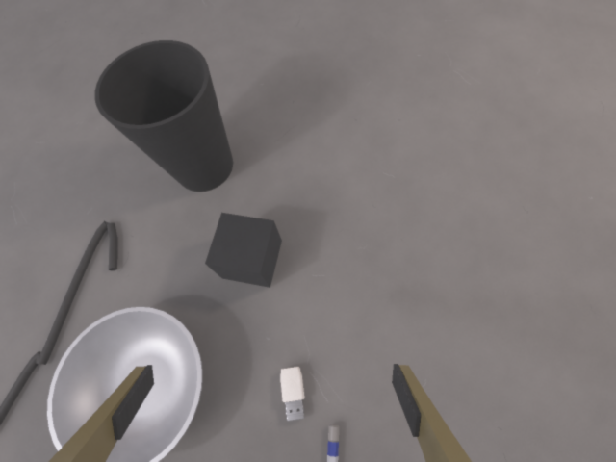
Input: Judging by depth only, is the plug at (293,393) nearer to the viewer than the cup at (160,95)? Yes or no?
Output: yes
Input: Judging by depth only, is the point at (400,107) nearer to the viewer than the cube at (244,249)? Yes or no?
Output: no
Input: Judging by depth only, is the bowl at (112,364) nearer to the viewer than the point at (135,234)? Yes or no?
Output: yes
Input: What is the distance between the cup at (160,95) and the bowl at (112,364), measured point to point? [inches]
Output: 8.5 inches
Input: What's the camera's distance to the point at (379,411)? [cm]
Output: 24.6 centimeters
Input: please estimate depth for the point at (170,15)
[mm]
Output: 429 millimeters
